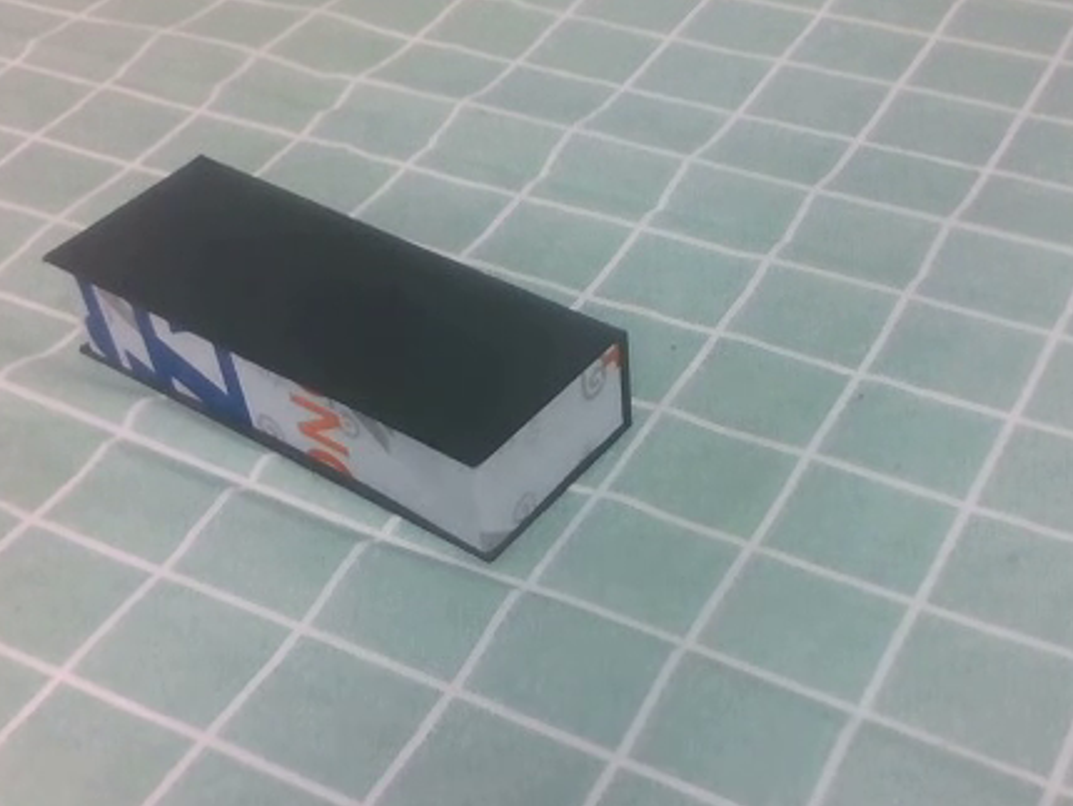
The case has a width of 7 cm.
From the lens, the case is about 42 cm away.
